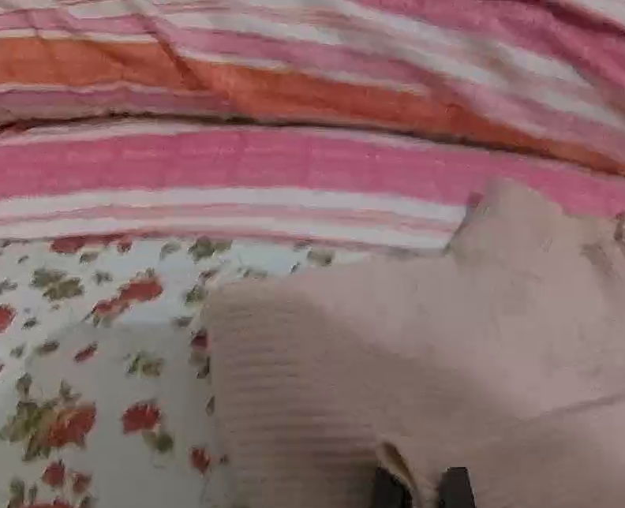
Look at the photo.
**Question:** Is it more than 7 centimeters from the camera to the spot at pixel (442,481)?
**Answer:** Yes

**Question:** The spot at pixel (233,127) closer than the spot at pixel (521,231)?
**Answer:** No

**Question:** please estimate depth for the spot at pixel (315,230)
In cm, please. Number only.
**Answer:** 24.6

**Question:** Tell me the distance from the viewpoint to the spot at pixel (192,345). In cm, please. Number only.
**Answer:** 17.8

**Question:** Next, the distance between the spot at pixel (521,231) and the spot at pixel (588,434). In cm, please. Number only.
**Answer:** 11.9

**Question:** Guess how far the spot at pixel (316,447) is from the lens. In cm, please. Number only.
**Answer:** 12.1

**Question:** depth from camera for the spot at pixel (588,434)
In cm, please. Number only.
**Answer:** 13.5

